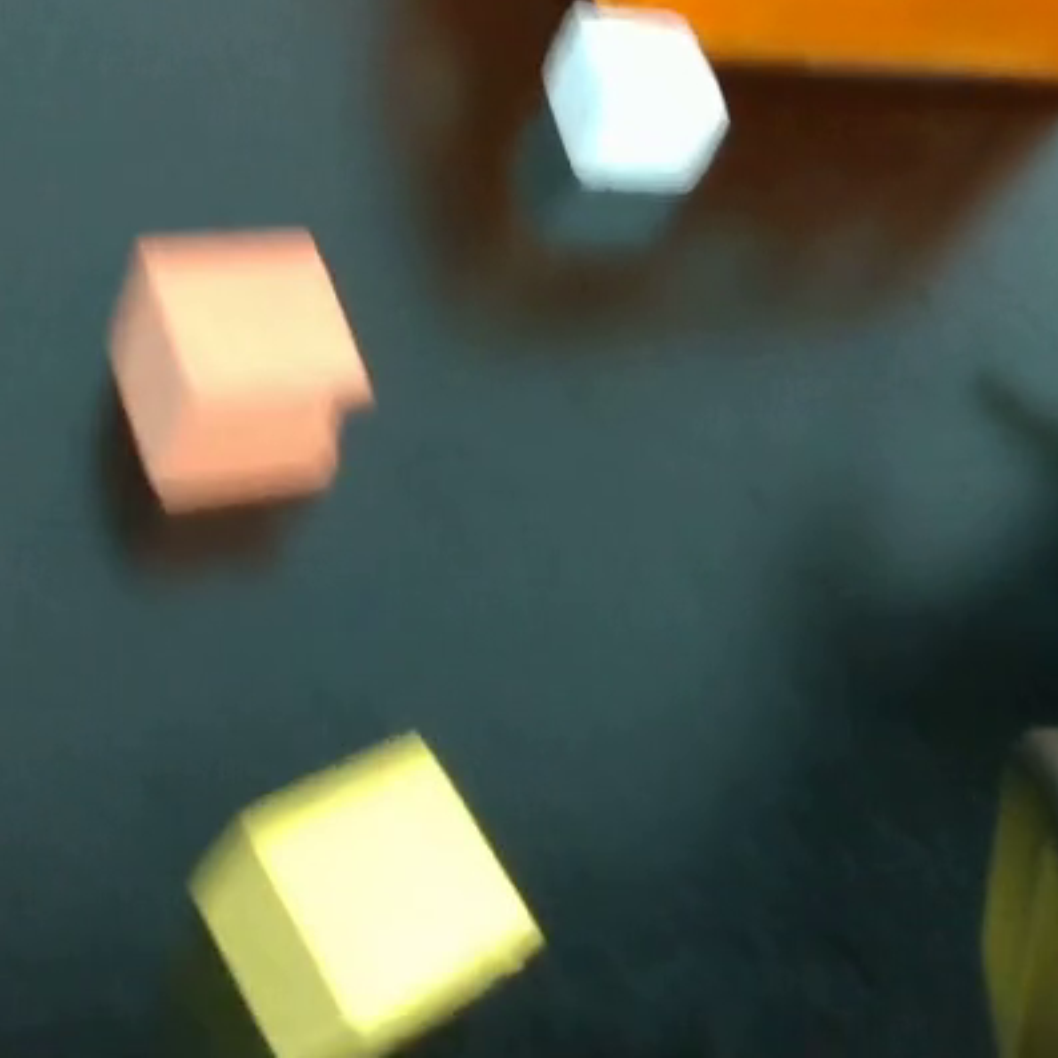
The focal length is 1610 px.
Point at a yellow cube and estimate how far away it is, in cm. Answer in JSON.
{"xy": [361, 910], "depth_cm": 25.2}
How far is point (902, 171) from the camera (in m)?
0.487
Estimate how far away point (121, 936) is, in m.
0.273
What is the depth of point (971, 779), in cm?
35.7
